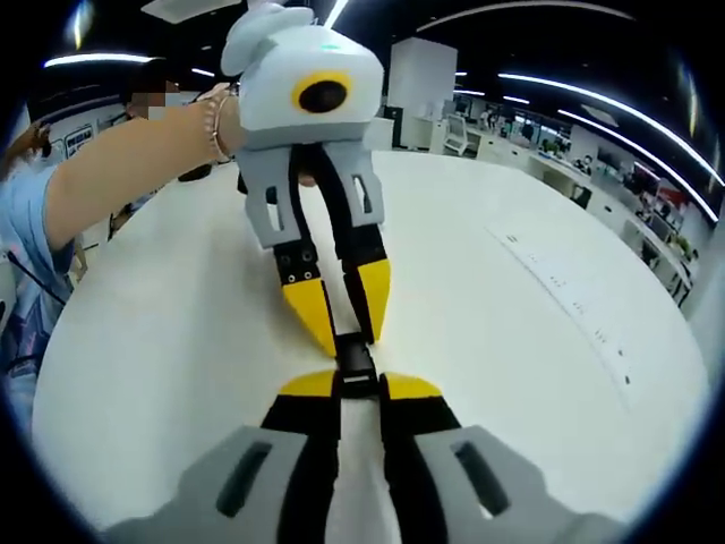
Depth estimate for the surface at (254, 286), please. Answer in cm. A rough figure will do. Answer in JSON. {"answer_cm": 17}
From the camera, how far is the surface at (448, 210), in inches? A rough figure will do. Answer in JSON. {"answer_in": 12}
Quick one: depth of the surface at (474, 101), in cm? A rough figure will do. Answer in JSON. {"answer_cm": 364}
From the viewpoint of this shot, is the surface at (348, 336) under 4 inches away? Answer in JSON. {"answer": false}
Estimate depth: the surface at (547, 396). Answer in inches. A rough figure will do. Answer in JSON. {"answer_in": 4}
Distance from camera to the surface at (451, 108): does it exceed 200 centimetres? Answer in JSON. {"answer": true}
